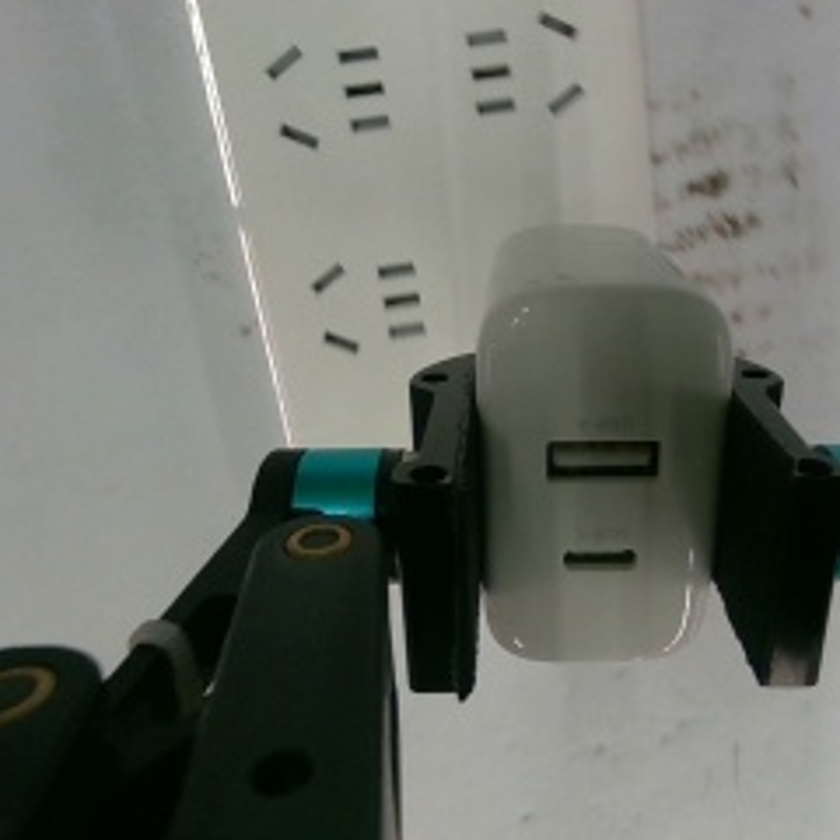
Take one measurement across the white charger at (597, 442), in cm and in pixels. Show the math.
Actual span ≈ 3.0 cm
Edge pixels: (484, 442), (722, 442)
Span in the image = 722 - 484 = 238 px
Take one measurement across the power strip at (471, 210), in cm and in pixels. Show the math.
Actual span ≈ 8.4 cm
Edge pixels: (243, 226), (648, 198)
Span in the image = √((648 - 243)² + (226 - 198)²) = 406 px
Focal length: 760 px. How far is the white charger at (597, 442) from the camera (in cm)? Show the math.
Depth = focal length × actual span / span in the image = 760 × 3.0 / 238 = 9.6 cm
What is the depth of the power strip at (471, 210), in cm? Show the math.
Depth = focal length × actual span / span in the image = 760 × 8.4 / 406 = 15.7 cm
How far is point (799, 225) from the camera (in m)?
0.19
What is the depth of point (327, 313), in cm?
16.1
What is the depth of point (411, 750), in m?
0.23
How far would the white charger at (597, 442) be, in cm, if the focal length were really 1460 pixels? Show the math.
Depth = focal length × actual span / span in the image = 1460 × 3.0 / 238 = 18.4 cm
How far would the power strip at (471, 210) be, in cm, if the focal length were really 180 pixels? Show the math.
Depth = focal length × actual span / span in the image = 180 × 8.4 / 406 = 3.7 cm
